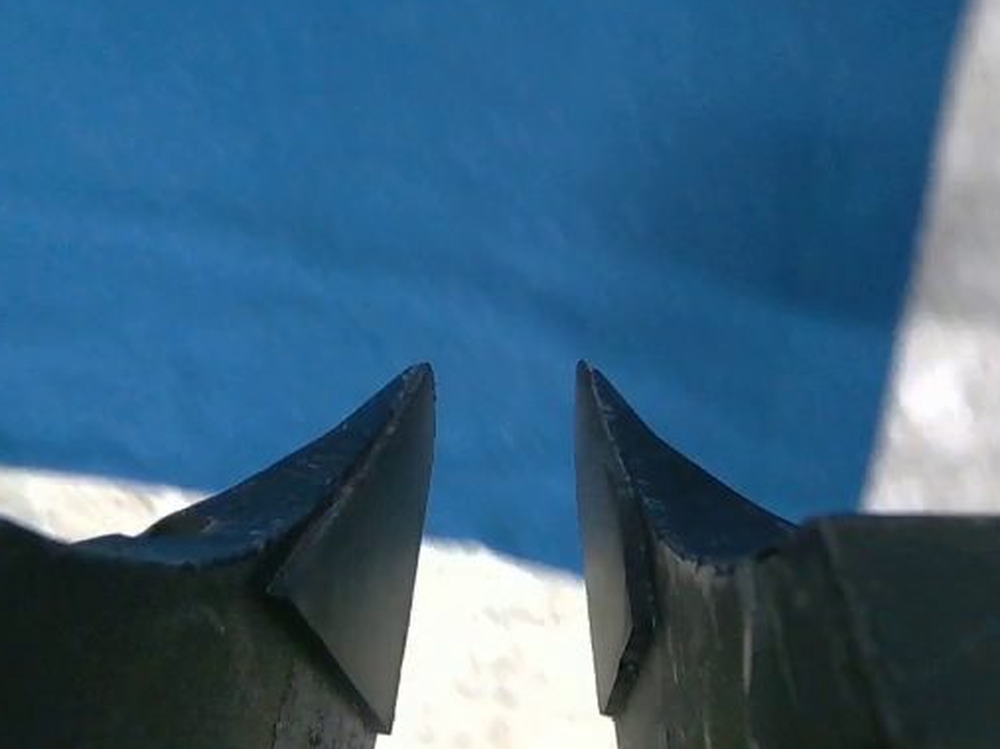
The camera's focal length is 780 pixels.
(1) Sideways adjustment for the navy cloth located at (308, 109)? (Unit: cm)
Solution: Something like 4.9 centimeters left.
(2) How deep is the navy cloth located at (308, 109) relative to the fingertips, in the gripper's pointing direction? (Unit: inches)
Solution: Around 2.9 inches to go.
